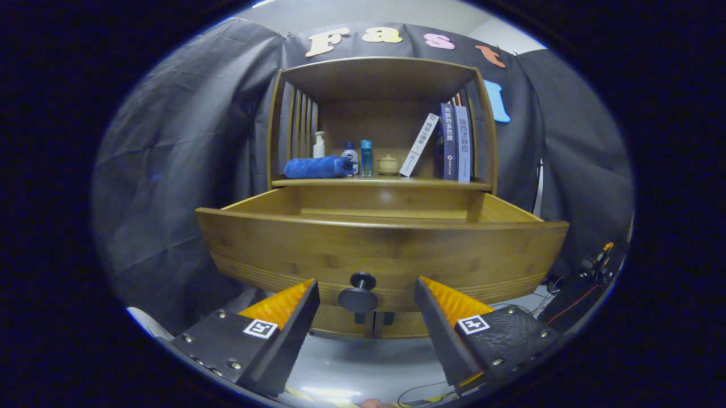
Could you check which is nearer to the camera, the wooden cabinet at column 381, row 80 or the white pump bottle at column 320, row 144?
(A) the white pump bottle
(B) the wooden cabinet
B
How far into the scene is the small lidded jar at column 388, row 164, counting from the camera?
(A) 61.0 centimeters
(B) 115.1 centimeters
A
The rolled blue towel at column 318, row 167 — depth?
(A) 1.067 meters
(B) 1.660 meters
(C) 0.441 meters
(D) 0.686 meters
C
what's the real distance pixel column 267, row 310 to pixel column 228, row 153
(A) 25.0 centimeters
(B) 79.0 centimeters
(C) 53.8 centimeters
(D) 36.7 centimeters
B
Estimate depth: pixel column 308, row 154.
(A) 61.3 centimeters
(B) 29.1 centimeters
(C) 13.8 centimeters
A
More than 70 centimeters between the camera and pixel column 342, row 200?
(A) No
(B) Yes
A
